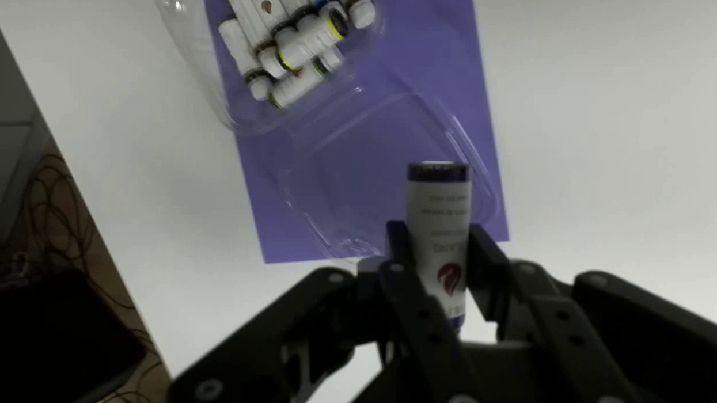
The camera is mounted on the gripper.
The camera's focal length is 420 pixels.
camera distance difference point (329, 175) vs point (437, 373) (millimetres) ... 340
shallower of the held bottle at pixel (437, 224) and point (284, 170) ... held bottle at pixel (437, 224)
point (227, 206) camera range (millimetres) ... 476
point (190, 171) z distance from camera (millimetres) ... 486
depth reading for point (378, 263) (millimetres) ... 131
